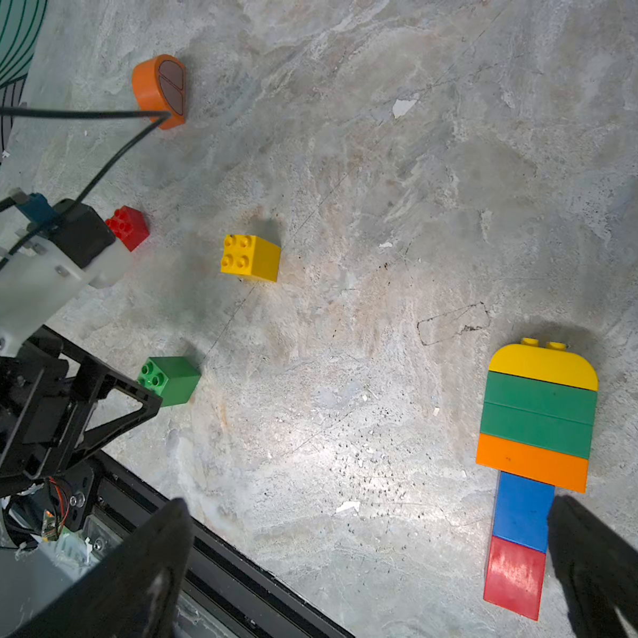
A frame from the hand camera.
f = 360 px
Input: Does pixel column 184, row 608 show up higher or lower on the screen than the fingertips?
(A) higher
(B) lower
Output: (B)
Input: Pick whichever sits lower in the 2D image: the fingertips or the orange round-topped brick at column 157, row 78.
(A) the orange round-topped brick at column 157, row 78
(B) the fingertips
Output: (B)
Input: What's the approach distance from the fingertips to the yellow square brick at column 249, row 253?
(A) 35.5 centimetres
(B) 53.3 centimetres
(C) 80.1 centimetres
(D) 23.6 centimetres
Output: (D)
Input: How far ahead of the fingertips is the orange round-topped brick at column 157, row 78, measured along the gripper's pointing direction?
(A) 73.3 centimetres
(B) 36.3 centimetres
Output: (B)
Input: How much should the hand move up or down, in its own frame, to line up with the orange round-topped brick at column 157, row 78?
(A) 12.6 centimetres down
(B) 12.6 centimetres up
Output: (B)
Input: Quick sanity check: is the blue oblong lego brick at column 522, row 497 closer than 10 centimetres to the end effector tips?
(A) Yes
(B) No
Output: (B)
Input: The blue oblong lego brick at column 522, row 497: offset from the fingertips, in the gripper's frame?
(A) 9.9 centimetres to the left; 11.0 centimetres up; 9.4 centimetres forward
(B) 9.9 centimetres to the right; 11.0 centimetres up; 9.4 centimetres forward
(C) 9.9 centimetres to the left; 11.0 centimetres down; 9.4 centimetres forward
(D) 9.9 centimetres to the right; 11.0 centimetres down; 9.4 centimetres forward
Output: (D)
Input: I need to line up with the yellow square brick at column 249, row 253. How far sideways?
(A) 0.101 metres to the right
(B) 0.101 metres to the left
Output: (B)
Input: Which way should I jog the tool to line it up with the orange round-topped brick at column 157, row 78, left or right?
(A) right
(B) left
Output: (B)
